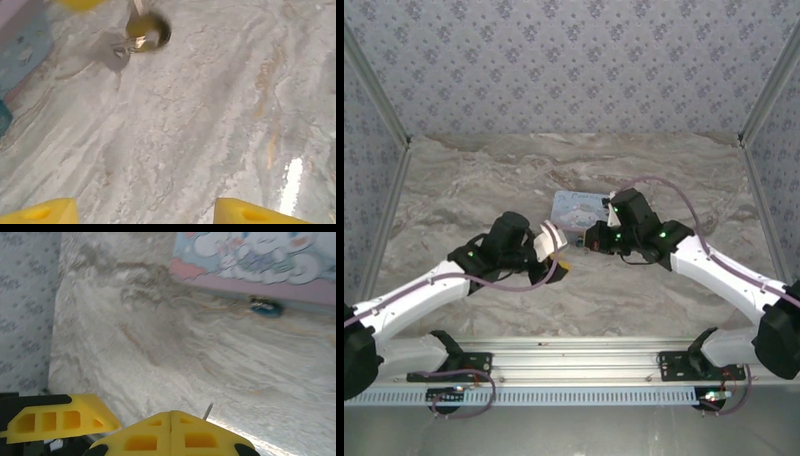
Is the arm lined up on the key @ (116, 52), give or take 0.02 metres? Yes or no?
No.
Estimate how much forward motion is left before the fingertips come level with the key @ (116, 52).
0.205 metres.
